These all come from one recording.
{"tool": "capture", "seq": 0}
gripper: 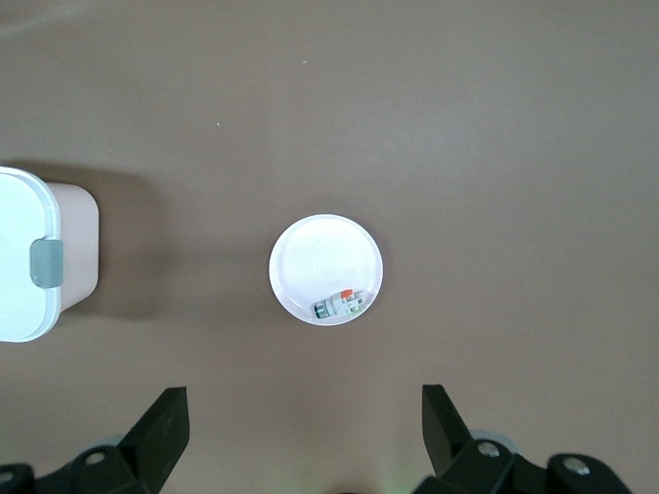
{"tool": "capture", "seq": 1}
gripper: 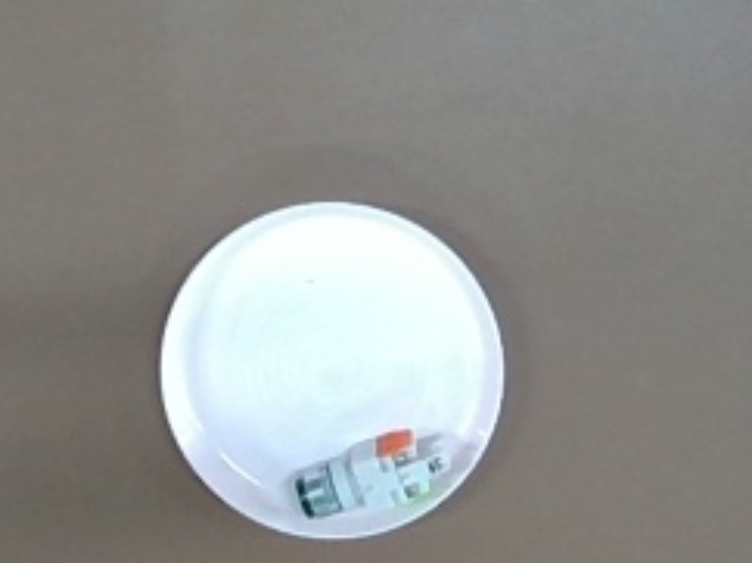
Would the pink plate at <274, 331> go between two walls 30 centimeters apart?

Yes.

